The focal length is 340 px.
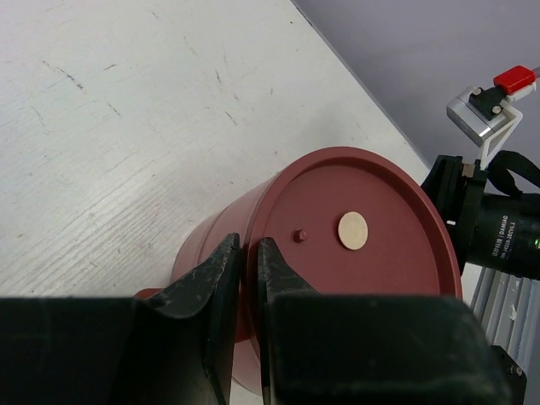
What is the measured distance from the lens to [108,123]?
0.861 ft

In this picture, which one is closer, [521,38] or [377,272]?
[377,272]

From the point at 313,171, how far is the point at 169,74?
0.651 feet

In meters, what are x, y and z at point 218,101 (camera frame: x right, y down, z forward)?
(-0.049, -0.097, 0.319)

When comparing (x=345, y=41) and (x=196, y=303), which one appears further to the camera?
(x=345, y=41)

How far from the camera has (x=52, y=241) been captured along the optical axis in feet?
0.732

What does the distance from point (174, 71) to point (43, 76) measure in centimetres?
10.4

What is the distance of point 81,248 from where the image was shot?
0.758 feet

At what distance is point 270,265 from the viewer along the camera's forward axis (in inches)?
4.16

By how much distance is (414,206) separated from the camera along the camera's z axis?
200mm

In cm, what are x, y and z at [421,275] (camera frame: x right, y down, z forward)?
(8.8, 4.2, 19.4)

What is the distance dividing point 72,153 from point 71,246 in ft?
0.227

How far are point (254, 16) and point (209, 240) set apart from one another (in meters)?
0.290

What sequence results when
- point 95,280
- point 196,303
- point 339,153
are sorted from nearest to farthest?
point 196,303 < point 339,153 < point 95,280

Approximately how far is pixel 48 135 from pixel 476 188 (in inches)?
12.12

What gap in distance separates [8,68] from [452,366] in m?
0.312

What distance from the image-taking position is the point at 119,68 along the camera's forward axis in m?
0.279

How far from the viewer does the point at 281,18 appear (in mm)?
392

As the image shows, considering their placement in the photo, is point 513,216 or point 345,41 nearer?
point 513,216

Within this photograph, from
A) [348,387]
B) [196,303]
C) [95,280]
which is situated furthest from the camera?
[95,280]

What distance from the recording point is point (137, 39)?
294mm

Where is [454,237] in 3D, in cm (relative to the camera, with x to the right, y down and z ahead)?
(13.3, 2.5, 24.3)

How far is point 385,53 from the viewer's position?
0.432 m
